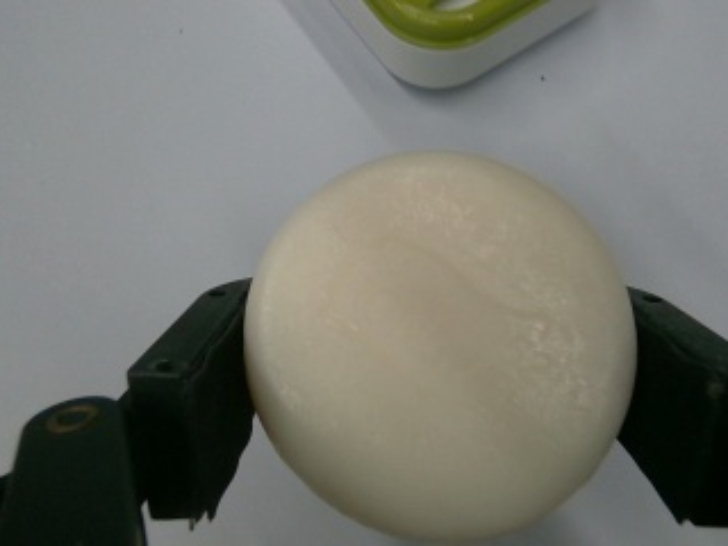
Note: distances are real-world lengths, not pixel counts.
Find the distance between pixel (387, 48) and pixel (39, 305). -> I get 14.3 centimeters.
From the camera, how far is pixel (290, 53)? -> 18.6 centimeters or so.
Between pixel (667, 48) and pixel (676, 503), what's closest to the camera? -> Pixel (676, 503), I think.
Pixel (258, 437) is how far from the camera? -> Looks like 14.7 centimeters.
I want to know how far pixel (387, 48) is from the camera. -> It's about 16.3 centimeters away.
